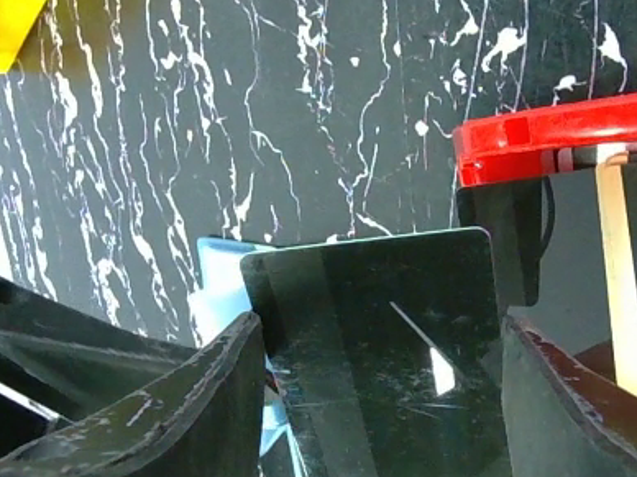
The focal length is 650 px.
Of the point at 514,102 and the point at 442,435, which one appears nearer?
the point at 442,435

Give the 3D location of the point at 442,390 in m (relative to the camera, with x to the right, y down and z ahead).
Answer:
(0.028, 0.035, 0.145)

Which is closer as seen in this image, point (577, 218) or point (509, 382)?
point (509, 382)

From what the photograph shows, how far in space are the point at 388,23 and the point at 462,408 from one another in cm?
19.2

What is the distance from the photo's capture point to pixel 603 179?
7.78 inches

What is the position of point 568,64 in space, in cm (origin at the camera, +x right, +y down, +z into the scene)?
(9.1, -6.3, 22.5)

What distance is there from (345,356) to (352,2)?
0.202m

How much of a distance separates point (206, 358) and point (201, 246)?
1.070 ft

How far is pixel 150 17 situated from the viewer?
1.392 ft

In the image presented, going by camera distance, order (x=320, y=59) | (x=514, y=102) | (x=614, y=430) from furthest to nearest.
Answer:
(x=320, y=59), (x=514, y=102), (x=614, y=430)

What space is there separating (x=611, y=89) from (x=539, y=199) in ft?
0.153

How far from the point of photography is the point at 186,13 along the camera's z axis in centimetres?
39.4

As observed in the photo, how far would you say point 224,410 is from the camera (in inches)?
3.93

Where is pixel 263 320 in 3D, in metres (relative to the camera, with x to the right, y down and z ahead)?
(-0.012, 0.018, 0.145)

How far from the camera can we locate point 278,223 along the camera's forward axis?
1.231 ft

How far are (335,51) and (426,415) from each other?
20.9 cm

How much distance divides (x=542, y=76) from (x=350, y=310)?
0.144m

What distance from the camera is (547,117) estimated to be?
155 millimetres

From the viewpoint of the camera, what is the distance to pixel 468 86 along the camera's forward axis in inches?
10.20

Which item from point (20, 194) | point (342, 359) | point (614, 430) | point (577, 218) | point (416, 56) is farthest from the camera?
point (20, 194)

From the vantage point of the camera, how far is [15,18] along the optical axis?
0.529 meters

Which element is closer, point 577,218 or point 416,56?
point 577,218

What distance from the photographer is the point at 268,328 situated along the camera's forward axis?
146 millimetres
